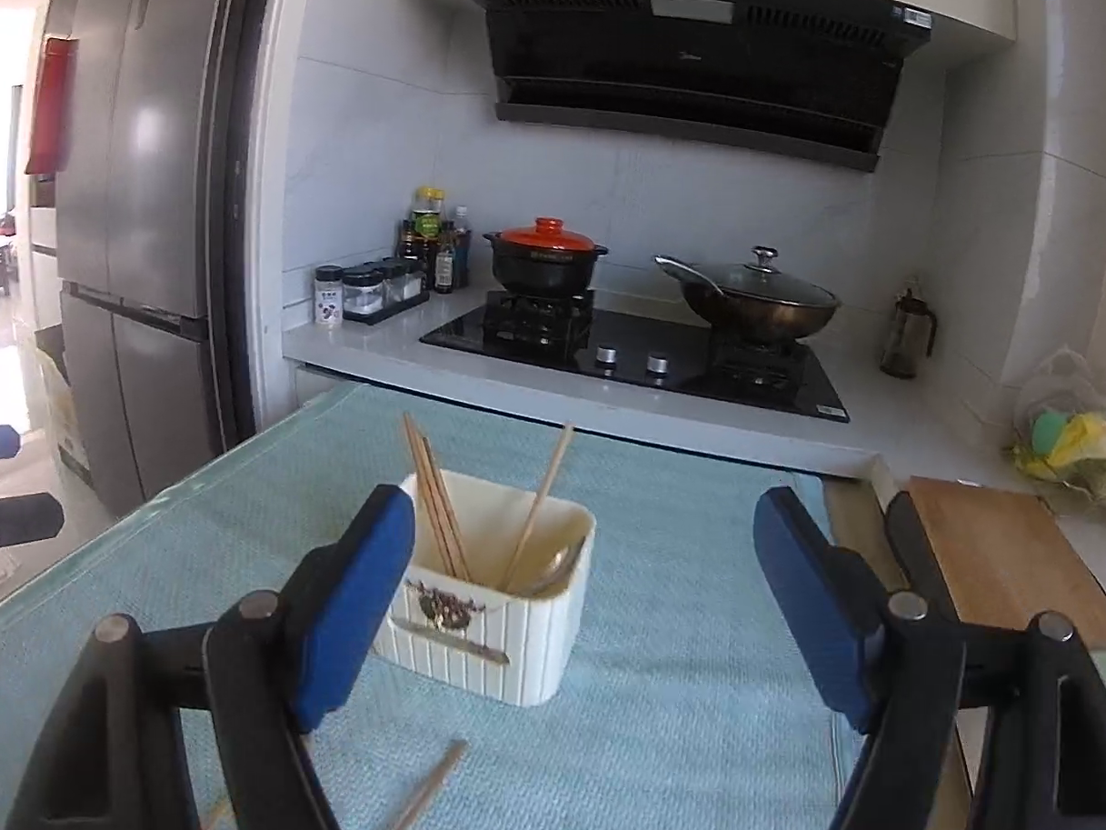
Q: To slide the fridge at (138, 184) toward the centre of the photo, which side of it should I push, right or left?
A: left
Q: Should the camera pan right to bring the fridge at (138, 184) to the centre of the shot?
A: no
